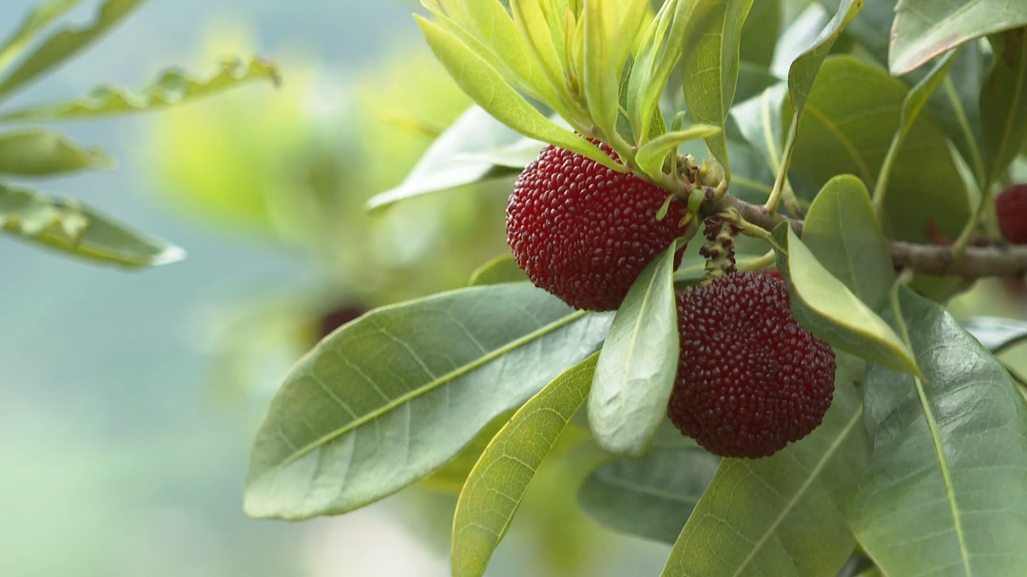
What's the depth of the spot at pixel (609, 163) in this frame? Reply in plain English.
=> Looks like 0.188m.
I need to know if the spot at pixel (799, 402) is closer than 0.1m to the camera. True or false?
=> False.
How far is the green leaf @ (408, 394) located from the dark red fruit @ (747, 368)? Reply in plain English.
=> 0.054m or so.
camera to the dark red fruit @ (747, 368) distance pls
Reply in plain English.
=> 0.187m.
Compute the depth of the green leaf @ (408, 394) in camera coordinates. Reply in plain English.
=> Somewhere near 0.214m.
